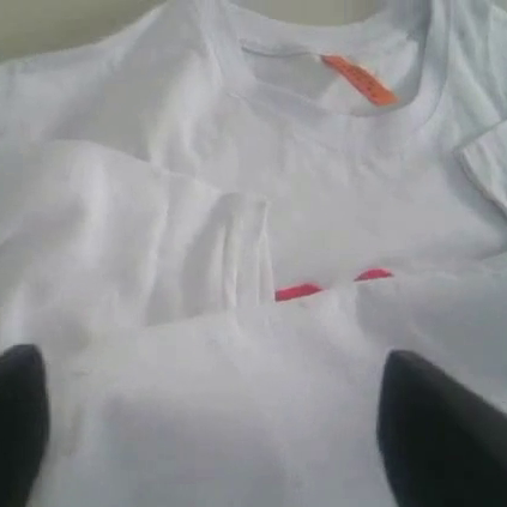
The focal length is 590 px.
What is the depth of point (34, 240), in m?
0.25
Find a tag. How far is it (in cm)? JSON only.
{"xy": [360, 79], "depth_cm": 34.8}
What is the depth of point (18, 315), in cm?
23.6
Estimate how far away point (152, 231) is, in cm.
26.8
